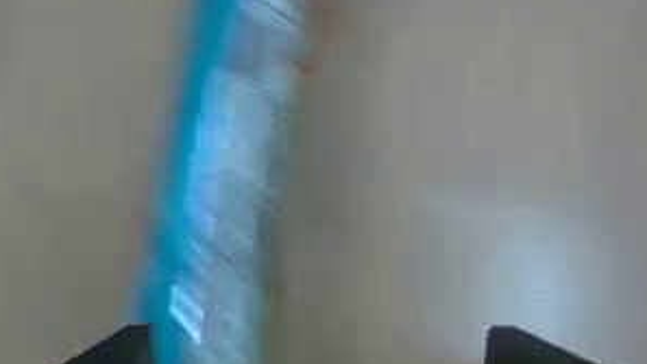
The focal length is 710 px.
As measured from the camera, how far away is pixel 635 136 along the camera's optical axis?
0.18m

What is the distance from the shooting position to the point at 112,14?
187 millimetres

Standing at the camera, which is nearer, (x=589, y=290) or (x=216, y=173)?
(x=216, y=173)

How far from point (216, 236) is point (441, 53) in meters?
0.08

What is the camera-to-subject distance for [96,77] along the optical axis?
0.18m

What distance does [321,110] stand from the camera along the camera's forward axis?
0.18m

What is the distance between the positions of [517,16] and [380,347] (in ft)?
0.30

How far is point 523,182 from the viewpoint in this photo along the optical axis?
0.18m

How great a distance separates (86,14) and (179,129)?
2.19 inches

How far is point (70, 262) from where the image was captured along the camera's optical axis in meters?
0.17

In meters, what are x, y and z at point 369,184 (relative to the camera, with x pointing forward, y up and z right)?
(0.180, -0.001, 0.011)

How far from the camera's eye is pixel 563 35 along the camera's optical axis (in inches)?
7.45

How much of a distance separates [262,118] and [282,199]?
0.03 meters

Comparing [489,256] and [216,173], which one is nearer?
[216,173]

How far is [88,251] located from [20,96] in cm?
4.6

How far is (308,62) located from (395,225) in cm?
4.8

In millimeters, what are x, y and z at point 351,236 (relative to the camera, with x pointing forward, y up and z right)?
(177, -14, 7)

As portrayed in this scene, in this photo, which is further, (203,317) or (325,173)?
(325,173)

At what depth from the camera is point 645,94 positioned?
0.613 ft

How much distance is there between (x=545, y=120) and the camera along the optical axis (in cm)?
18.5

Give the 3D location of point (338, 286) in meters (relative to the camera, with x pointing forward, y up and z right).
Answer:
(0.174, -0.026, 0.003)
